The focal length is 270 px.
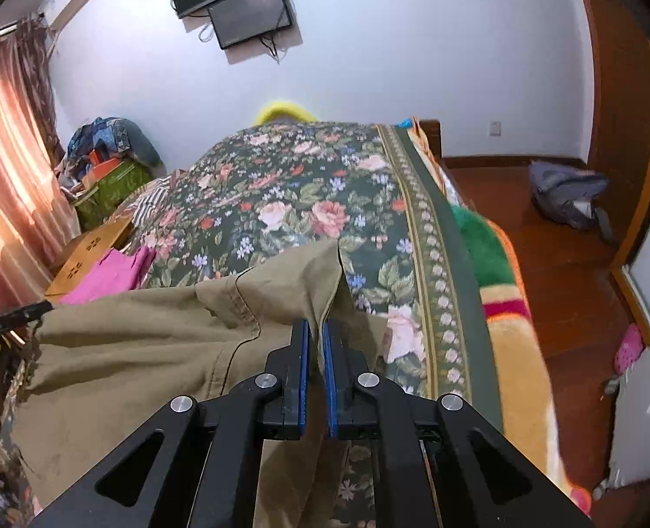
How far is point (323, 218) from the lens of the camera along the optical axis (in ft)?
1.077

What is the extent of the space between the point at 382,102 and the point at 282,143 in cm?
97.3

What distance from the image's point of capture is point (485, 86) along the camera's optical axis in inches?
42.21

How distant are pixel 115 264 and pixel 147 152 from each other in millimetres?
1417

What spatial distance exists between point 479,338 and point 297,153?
18.57 inches

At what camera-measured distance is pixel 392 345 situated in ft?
0.729

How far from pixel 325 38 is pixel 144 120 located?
4.029ft

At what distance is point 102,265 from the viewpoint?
0.418 m

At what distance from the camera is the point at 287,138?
59.7cm

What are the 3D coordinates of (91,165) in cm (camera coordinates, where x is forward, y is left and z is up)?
(115.6, 149.7, 63.9)

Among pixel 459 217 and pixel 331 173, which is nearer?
pixel 459 217

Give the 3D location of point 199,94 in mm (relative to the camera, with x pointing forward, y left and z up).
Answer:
(1212, 719, 988)

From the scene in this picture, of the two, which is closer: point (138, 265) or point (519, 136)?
point (138, 265)

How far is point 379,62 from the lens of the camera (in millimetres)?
1087

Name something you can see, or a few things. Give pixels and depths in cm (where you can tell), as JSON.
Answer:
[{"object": "pants", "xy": [145, 336], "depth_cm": 15.3}, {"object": "grey bag", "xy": [568, 196]}]

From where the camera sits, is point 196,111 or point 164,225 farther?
point 196,111

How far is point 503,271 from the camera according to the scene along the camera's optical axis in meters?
0.269

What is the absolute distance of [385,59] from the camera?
1.069 metres
